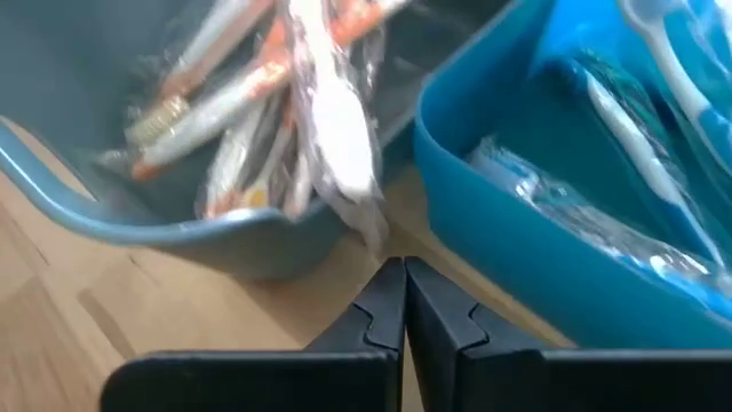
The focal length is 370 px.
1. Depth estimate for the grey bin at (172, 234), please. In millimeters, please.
Approx. 71 mm.
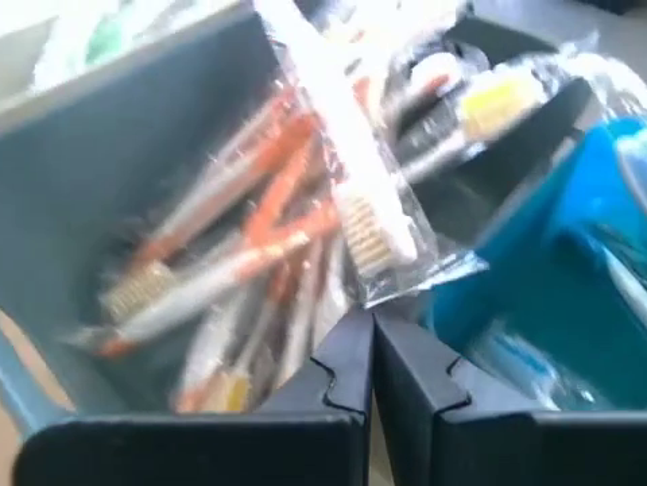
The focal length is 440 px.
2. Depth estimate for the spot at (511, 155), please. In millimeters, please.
Approx. 180 mm.
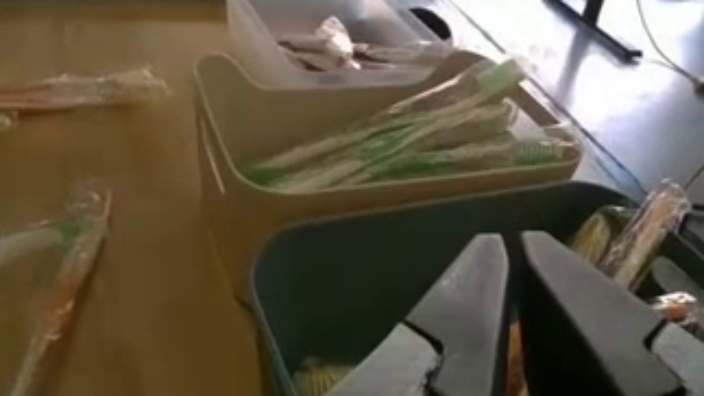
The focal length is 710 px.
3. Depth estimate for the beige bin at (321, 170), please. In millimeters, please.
Approx. 410 mm.
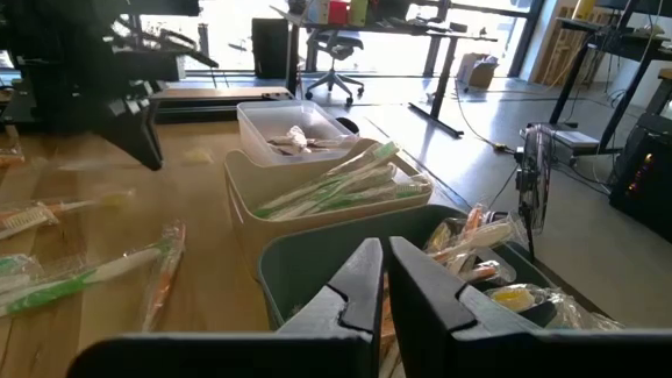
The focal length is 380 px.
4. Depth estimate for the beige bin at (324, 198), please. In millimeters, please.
Approx. 407 mm.
